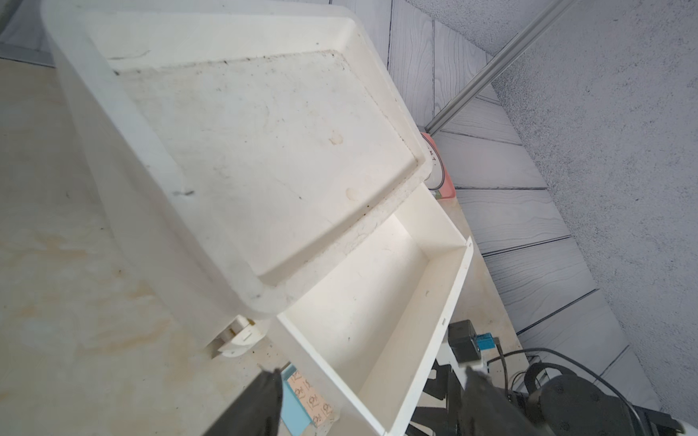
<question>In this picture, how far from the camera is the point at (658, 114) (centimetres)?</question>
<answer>50.3</answer>
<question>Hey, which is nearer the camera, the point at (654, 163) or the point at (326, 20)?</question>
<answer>point at (326, 20)</answer>
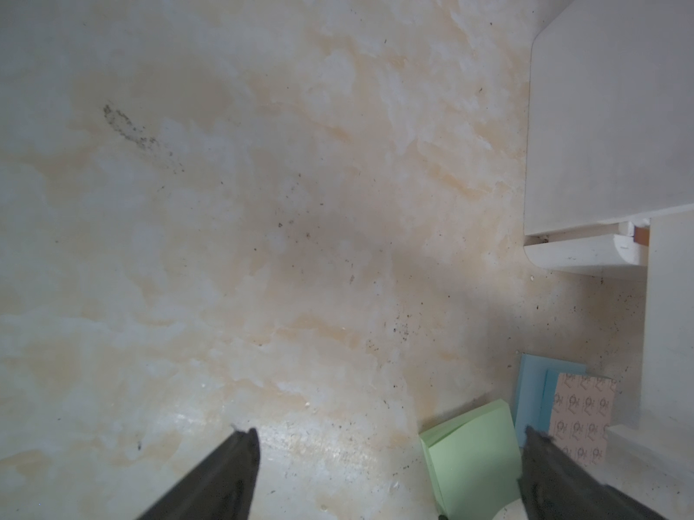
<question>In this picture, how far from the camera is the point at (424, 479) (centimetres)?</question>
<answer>21.5</answer>
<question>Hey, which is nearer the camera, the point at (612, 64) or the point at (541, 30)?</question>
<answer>point at (612, 64)</answer>
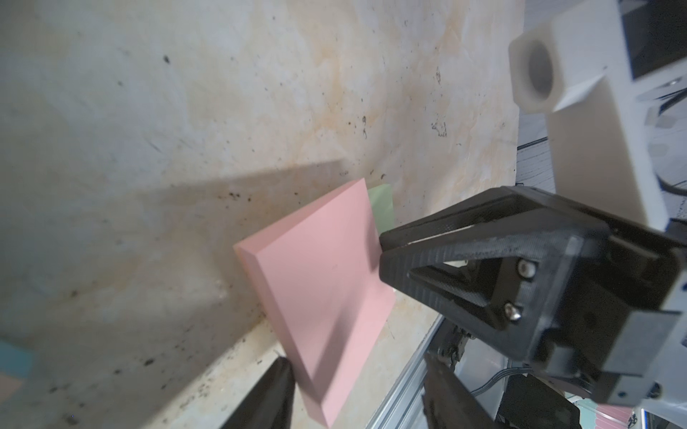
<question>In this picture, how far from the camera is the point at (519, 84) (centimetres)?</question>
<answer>10.2</answer>
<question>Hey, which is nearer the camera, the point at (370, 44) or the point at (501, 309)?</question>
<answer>point at (501, 309)</answer>
